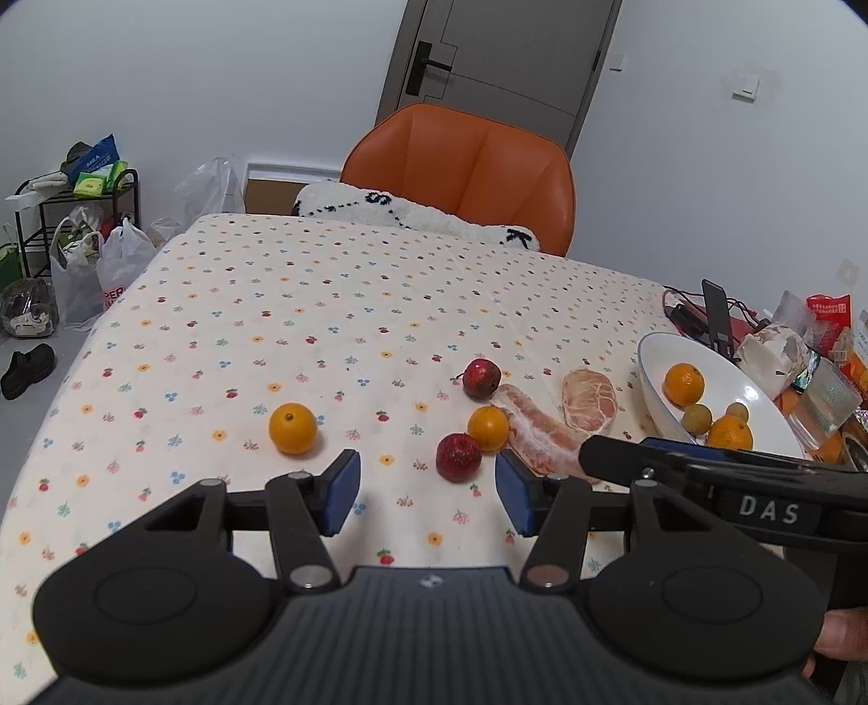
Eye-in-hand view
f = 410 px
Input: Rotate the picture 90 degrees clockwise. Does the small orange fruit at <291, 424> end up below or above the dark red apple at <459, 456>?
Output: above
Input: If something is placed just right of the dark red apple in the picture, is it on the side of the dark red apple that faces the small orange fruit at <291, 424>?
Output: no
